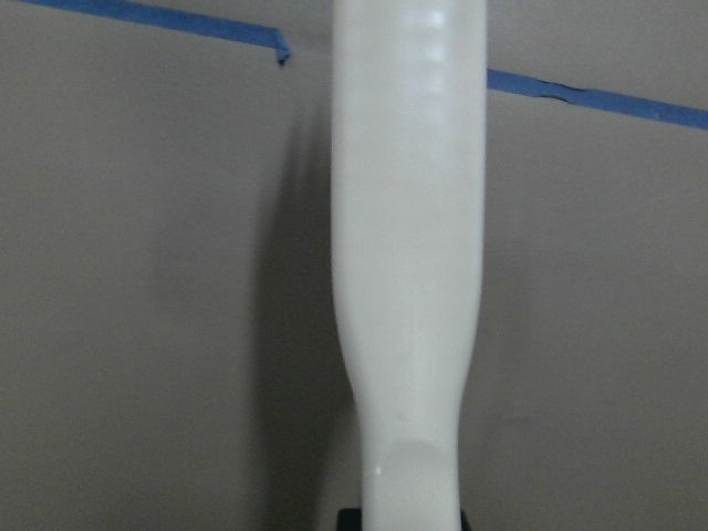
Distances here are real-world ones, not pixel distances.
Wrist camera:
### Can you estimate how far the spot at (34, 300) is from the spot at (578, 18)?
Approximately 0.314 metres.

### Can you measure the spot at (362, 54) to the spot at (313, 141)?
Approximately 0.138 metres.

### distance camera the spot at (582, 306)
Approximately 0.268 metres.

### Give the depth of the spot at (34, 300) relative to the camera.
Approximately 0.255 metres.

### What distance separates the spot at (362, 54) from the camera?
Approximately 0.125 metres.

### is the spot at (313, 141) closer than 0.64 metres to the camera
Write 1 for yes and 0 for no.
1

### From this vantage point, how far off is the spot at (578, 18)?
Approximately 0.267 metres.

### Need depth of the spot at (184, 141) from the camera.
Approximately 0.257 metres.

